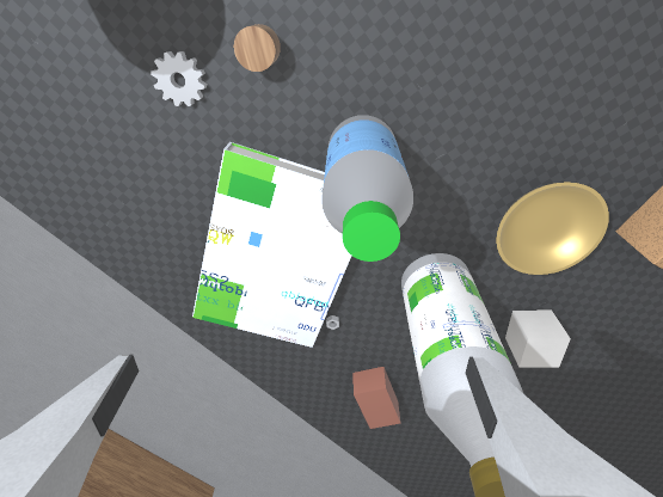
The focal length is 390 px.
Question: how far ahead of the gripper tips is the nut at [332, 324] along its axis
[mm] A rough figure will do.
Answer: 230

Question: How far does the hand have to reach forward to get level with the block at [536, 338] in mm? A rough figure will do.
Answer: 188

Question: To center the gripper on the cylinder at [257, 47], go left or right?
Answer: left

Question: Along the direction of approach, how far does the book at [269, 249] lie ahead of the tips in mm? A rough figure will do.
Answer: 214

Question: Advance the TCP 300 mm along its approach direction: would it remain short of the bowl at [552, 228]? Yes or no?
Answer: No.

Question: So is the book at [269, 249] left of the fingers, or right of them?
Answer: left

